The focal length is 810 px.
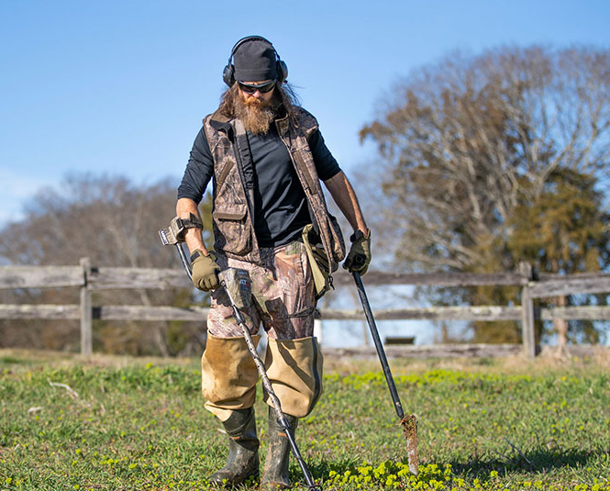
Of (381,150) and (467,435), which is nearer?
(467,435)

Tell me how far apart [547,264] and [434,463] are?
22.0 metres

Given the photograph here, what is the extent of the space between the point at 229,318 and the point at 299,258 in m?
0.53

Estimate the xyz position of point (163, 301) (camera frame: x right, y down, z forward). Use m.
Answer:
(-4.94, 1.96, 28.18)

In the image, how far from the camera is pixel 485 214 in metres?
29.8

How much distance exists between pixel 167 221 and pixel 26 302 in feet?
20.5

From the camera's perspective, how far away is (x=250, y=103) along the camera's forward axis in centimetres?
476

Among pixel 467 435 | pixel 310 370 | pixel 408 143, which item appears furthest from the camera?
pixel 408 143

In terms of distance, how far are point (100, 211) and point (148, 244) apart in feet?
10.9

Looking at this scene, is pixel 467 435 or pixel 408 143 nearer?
pixel 467 435

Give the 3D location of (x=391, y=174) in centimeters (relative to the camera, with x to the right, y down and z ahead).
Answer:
(313, -258, 3007)

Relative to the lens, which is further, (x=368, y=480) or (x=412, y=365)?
(x=412, y=365)

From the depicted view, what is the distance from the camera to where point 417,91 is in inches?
1167

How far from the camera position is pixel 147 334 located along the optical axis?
96.0 ft

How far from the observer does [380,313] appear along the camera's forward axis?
13.6 m

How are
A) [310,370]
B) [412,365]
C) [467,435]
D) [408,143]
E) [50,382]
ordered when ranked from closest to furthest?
[310,370] < [467,435] < [50,382] < [412,365] < [408,143]

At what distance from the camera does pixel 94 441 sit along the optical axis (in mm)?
6031

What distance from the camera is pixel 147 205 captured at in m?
33.9

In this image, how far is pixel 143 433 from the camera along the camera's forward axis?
252 inches

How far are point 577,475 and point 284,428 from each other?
6.22 ft

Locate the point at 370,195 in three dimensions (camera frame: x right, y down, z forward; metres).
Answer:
(2.37, -1.84, 30.05)

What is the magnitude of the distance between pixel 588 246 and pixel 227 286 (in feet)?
76.3

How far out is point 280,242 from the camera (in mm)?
4717
